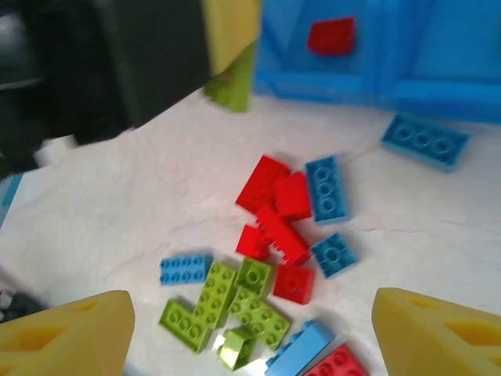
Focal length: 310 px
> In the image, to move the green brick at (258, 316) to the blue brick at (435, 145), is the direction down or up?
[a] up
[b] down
a
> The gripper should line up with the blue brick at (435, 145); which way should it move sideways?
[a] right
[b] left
a
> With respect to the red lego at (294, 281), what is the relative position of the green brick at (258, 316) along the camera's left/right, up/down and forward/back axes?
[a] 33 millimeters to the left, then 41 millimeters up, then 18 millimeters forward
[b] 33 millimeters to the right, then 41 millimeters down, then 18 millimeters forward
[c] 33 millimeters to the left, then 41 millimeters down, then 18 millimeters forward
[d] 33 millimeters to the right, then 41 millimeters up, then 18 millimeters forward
c
